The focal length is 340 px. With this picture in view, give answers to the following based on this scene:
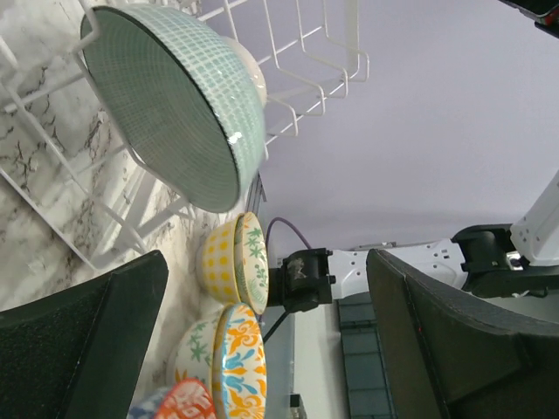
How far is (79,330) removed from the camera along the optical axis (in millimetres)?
85

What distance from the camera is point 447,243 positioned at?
0.509 metres

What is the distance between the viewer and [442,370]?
81mm

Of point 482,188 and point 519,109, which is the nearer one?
point 519,109

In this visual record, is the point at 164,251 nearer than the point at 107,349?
No

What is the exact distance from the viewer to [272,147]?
74.1 centimetres

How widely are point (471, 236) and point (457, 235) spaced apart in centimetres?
1.9

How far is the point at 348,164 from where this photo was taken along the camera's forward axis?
29.83 inches

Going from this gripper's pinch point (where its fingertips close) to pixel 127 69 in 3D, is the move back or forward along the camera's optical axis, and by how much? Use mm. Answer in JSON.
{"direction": "forward", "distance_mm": 20}

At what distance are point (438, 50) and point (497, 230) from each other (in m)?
0.327

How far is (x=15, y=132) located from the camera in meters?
0.180

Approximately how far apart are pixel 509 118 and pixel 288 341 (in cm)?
76.2

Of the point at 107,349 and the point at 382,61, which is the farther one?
the point at 382,61

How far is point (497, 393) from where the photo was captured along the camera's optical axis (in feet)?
0.207

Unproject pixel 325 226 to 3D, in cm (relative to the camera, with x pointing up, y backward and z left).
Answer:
(-3.2, -88.4, -11.0)

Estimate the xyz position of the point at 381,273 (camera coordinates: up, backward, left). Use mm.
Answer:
(-23, -130, -37)

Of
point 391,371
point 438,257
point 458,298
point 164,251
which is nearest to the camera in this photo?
point 458,298

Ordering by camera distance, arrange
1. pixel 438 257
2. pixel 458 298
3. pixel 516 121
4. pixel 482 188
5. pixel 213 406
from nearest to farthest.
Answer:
pixel 458 298 → pixel 213 406 → pixel 438 257 → pixel 516 121 → pixel 482 188

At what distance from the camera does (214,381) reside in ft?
0.856

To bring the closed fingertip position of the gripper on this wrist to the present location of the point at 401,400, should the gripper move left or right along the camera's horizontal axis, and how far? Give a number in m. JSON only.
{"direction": "right", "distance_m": 0.045}

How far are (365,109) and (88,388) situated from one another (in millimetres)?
672

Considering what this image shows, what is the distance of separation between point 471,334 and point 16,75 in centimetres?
23.8

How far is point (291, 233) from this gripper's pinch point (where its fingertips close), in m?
0.745

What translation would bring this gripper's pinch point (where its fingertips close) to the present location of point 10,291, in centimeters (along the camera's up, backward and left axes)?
(-2.0, -1.8, 12.7)

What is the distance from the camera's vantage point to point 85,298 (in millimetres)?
90

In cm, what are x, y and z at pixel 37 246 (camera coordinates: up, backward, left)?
(-1.8, -18.5, 13.4)
